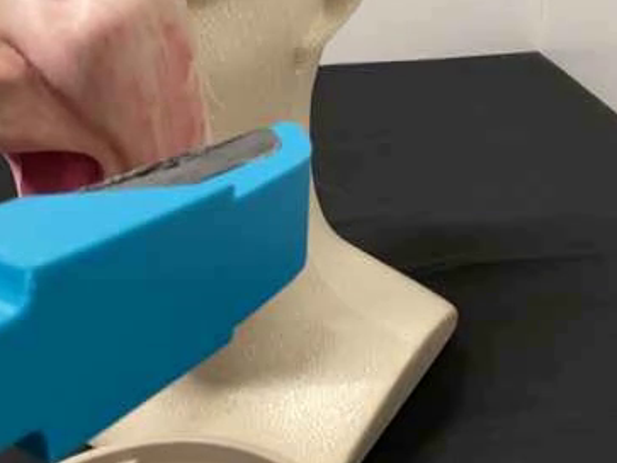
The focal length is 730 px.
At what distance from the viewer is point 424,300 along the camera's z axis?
394 mm

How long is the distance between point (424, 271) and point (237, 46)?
0.278 metres

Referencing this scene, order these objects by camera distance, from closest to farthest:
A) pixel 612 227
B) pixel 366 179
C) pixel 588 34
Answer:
pixel 612 227
pixel 366 179
pixel 588 34

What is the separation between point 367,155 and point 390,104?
134 mm

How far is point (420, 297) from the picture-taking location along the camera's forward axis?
0.396m

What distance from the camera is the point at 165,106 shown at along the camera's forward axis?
0.266 meters

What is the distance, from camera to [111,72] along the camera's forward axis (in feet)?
0.816

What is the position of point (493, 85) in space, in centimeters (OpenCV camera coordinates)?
(21.1, -16.5, 83.4)

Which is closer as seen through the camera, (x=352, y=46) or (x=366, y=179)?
(x=366, y=179)

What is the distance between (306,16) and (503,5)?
68.4 centimetres

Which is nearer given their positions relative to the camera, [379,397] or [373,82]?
[379,397]

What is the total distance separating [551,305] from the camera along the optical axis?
1.554ft

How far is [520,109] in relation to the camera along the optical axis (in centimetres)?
76.7

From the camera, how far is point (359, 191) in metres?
0.632

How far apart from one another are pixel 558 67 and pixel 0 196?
62.7cm

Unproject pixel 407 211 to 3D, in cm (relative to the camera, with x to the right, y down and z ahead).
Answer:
(8.1, -1.6, 59.6)

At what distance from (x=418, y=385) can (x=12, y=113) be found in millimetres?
263

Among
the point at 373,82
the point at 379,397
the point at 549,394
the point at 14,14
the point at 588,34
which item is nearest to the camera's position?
the point at 14,14

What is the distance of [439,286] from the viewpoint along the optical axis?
500 mm

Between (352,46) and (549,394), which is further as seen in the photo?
(352,46)

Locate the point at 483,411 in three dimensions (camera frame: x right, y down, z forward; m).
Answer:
(0.095, 0.098, 0.394)

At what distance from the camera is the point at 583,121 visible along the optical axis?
72.9cm

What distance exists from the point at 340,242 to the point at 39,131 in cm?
18.7
